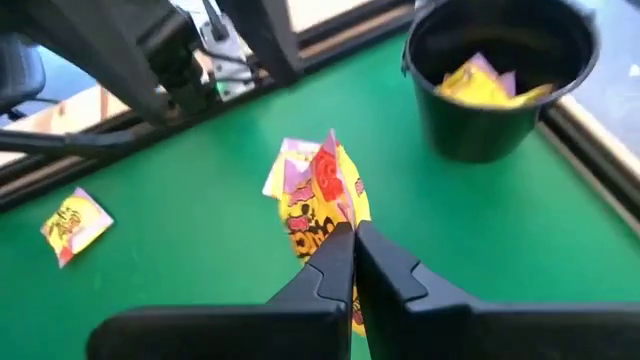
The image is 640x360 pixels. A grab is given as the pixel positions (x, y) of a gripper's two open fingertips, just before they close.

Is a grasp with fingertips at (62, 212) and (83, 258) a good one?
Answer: Yes

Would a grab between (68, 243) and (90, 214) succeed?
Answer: No

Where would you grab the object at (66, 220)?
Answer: [[50, 252], [107, 201]]

